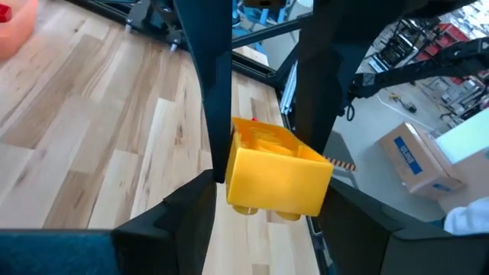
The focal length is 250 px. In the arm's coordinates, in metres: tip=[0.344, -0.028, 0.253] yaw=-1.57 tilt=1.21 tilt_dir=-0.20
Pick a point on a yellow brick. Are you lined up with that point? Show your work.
Yellow brick: pixel (276, 172)
Going straight down, the gripper lands at: (268, 183)
Gap right in the picture ~ -0.013 m, after correcting for the viewing angle (in raw pixels, the point is right of the landing spot)
Gap up in the picture ~ -0.015 m, after correcting for the viewing angle (in raw pixels, the point is above the landing spot)
Picture right, in the arm's axes = (cos(yaw), sin(yaw)) = (cos(-1.57), sin(-1.57)) = (0.001, -1.000)
Picture up, in the arm's axes = (-sin(yaw), cos(yaw)) = (1.000, 0.001)
Move = gap right * picture right + gap up * picture up = -0.013 * (0.001, -1.000) + (-0.015) * (1.000, 0.001) = (-0.015, 0.013) m
New position = tip + move = (0.344, -0.028) + (-0.015, 0.013) = (0.329, -0.015) m
Length of the move = sqrt((-0.015)**2 + 0.013**2) = 0.01985 m
Lined up (within 0.02 m)? 0.01985 < 0.02, so yes
